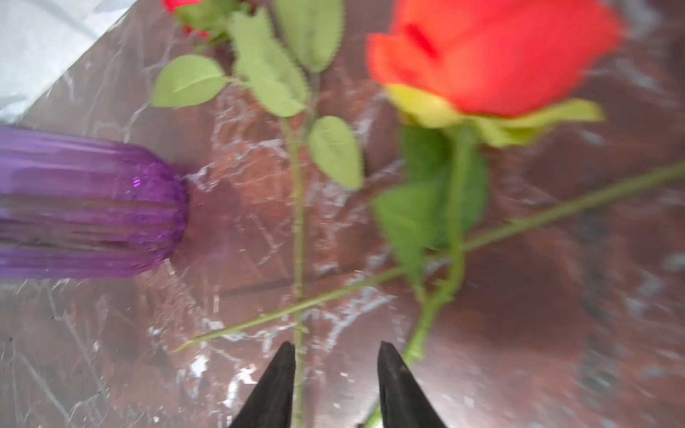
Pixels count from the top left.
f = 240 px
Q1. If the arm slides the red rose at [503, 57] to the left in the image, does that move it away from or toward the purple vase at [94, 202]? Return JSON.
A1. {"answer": "toward"}

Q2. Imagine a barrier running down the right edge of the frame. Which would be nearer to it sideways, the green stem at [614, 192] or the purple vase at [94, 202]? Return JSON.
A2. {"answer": "the green stem"}

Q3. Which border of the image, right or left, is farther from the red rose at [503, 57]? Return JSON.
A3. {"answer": "left"}

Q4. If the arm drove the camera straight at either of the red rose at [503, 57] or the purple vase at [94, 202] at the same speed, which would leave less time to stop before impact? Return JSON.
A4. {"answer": "the red rose"}

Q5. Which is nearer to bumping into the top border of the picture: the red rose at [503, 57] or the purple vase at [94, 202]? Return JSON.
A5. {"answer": "the red rose"}

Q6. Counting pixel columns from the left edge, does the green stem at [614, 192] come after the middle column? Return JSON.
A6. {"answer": "yes"}

